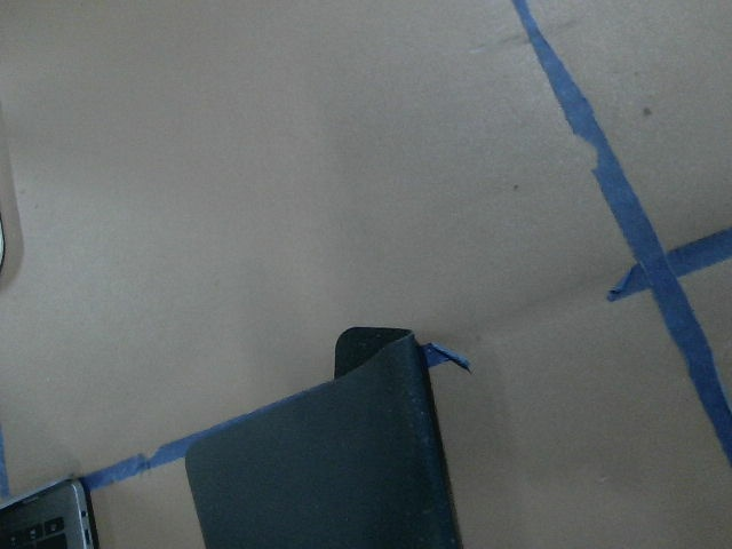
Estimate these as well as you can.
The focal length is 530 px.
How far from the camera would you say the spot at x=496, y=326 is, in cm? 21.8 centimeters.
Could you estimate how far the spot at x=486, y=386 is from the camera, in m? 0.217 meters.
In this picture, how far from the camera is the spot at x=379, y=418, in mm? 221 millimeters.
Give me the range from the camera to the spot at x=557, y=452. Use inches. 8.0 inches.
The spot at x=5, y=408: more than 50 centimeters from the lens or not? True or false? False.
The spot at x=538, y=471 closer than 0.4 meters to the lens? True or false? True.
